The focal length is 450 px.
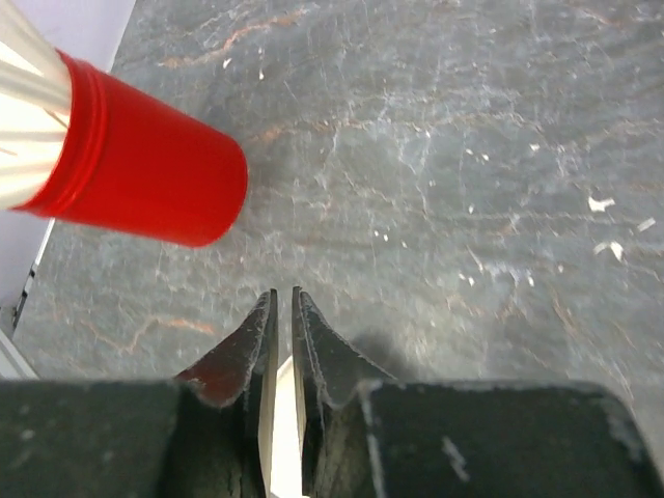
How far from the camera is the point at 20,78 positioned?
0.662ft

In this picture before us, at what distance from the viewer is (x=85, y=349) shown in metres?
0.436

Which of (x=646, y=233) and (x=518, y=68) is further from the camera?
(x=518, y=68)

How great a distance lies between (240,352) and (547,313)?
209 millimetres

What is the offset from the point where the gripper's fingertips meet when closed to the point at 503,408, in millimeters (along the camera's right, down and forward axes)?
(29, -6, -115)

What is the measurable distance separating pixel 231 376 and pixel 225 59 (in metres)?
0.386

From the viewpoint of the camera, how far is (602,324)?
23.9 centimetres

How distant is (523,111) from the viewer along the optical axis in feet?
0.896

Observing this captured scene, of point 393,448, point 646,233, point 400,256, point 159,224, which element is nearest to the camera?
point 393,448

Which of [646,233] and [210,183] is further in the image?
[210,183]

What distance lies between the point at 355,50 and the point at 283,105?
6.9 centimetres

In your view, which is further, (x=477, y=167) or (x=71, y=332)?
(x=71, y=332)

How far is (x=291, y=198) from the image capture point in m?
0.342

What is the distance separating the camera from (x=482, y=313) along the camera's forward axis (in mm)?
266

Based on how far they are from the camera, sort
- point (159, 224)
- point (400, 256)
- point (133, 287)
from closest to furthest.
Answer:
point (400, 256)
point (159, 224)
point (133, 287)

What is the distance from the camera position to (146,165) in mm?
282

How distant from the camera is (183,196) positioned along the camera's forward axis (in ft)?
1.040

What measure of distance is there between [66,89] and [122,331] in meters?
0.252

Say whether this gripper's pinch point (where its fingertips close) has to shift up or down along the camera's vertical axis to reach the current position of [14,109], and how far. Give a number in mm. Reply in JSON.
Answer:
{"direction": "up", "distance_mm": 87}

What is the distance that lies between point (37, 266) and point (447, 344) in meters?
0.508

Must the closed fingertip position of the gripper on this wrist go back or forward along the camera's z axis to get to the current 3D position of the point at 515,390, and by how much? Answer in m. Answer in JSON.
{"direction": "back", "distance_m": 0.113}

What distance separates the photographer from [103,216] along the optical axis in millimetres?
281

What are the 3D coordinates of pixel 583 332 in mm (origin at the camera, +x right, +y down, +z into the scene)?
(129, 43, 242)

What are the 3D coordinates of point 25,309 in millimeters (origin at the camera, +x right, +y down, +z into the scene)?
(-370, 73, 505)

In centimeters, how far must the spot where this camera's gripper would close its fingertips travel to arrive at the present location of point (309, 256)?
17.9

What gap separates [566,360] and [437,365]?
0.067 meters

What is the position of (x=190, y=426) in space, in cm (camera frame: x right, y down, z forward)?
(-1.4, 1.7, 4.2)
